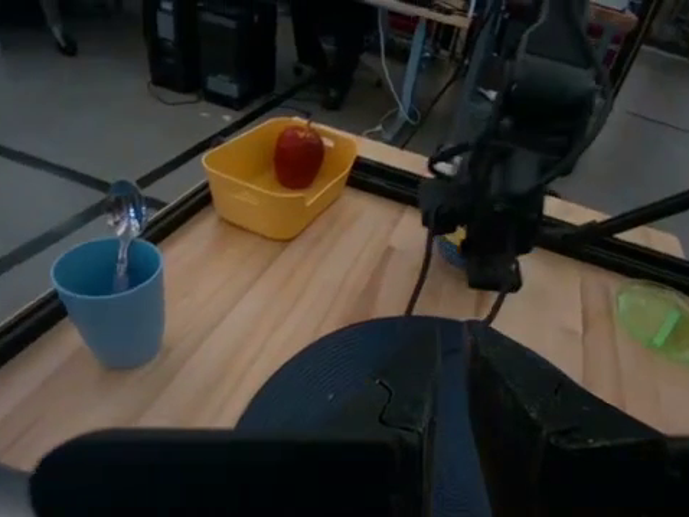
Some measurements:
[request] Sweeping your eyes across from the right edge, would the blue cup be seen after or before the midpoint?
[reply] after
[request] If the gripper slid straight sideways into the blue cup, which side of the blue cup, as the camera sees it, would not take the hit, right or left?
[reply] left
